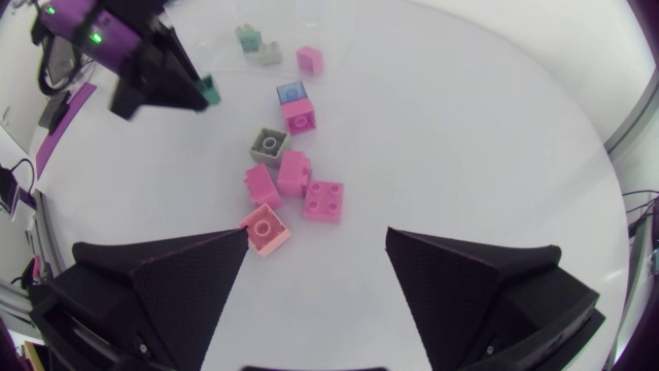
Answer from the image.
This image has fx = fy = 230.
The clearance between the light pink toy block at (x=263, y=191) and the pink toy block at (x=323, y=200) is 2 centimetres.
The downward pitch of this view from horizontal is 64 degrees.
